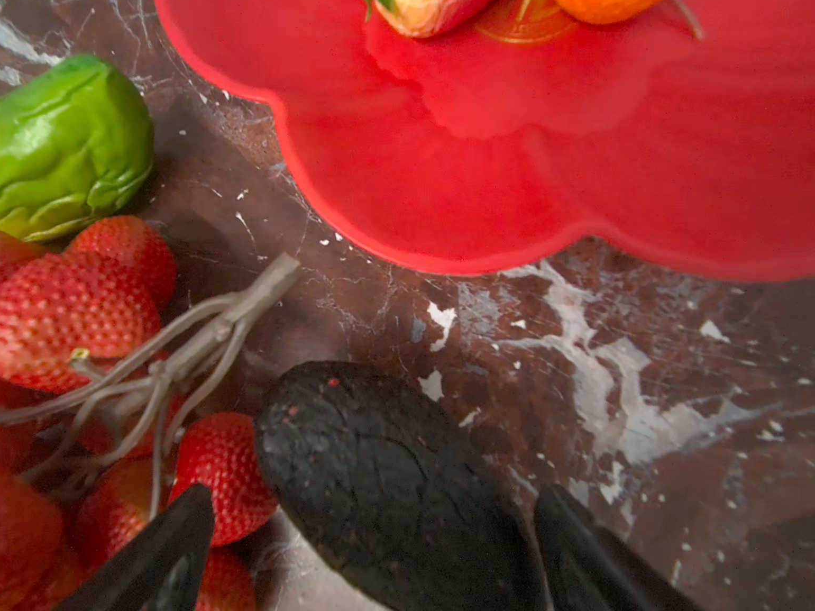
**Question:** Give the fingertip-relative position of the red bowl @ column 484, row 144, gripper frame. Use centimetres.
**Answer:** 4.5 cm to the right, then 7.4 cm up, then 8.3 cm forward.

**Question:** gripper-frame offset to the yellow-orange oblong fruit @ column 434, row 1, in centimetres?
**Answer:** 2.4 cm to the right, then 11.6 cm up, then 8.7 cm forward.

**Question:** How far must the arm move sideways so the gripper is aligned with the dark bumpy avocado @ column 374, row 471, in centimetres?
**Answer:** 0.2 cm to the right.

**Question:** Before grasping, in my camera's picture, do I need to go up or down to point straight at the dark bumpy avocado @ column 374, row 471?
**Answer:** Up.

